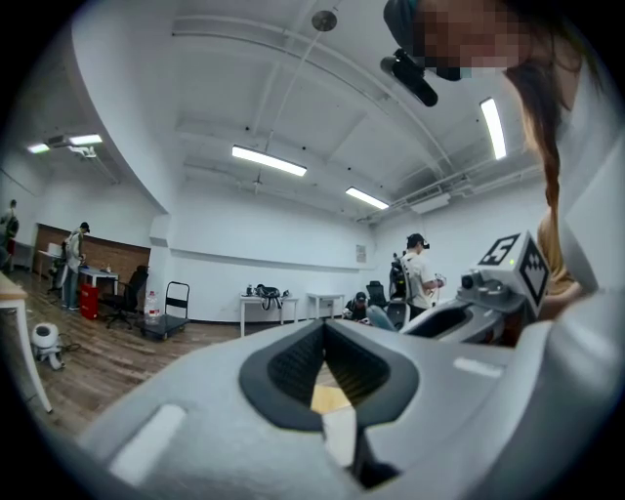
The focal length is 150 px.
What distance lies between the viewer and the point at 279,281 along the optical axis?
3001mm

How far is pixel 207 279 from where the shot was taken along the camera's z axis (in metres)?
2.345

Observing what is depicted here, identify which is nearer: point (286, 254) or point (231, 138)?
point (231, 138)

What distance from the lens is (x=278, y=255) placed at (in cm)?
305.3

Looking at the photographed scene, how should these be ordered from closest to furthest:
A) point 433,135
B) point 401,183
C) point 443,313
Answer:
point 443,313 < point 433,135 < point 401,183

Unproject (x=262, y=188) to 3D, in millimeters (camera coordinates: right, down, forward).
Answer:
(-1168, -1275, 2919)

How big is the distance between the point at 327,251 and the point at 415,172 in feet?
8.669

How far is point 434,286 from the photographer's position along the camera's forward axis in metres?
1.069

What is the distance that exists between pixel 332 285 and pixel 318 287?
38.7 cm

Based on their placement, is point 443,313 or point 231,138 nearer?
point 443,313

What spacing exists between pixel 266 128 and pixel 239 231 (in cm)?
191.9

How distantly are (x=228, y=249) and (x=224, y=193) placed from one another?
1.173 m

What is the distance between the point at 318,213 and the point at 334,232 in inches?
25.69

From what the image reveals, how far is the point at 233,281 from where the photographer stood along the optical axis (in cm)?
257.4

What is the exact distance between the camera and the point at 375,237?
4.546m

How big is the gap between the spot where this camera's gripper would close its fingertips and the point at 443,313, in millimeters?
160

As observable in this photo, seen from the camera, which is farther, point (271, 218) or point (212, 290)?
point (271, 218)

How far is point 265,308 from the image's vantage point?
2001 millimetres

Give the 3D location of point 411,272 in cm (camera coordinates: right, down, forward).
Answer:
(84.7, 22.0, 118.0)

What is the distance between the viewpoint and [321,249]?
3563 mm

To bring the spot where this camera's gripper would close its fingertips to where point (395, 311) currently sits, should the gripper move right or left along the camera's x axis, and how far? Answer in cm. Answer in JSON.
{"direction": "right", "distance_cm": 71.0}

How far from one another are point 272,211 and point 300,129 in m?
1.738

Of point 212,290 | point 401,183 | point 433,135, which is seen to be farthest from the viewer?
point 401,183

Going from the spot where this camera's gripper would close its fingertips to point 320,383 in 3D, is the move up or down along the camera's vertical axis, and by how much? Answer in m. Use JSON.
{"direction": "down", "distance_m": 1.166}

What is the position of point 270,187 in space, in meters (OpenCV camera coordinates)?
(-0.924, -1.241, 2.771)

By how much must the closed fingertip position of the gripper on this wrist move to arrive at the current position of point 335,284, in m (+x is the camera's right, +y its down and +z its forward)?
(0.458, 0.859, 3.513)

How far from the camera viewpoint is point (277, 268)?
3.022m
